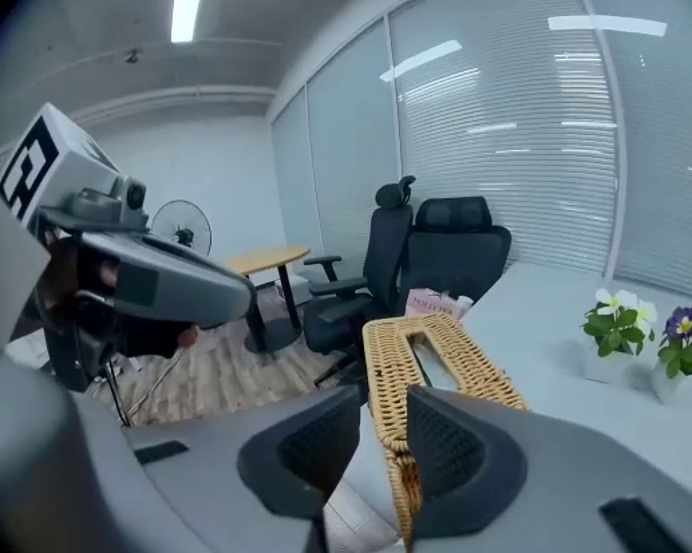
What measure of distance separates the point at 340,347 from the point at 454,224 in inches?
31.94

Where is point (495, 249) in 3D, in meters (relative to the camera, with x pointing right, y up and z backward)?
(0.628, 0.123, -0.710)

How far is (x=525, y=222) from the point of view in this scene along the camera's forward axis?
25.72 inches

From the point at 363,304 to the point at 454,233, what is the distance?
21.69 inches

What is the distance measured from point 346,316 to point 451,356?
0.484 m

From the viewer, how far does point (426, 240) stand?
0.937m

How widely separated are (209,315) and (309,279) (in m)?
2.445

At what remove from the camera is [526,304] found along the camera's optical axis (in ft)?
1.294

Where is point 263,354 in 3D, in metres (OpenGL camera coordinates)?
(-0.694, -0.623, -1.571)

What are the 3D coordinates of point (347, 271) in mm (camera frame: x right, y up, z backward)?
(11, 50, -1875)

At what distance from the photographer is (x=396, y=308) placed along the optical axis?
0.922 metres

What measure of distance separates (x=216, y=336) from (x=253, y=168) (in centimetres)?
219.0

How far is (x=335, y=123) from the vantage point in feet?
4.818

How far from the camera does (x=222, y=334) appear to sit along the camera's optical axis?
1967 millimetres

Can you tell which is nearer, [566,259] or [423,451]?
[423,451]

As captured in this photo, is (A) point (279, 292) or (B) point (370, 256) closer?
(B) point (370, 256)

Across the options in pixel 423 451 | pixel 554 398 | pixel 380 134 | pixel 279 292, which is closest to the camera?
pixel 423 451

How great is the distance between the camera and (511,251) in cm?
72.8

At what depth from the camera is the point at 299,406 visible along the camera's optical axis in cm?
7.8

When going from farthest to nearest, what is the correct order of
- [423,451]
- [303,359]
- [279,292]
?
1. [279,292]
2. [303,359]
3. [423,451]

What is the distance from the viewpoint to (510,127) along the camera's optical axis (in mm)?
583

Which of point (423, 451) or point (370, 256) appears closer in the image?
point (423, 451)

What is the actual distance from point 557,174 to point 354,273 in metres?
1.558
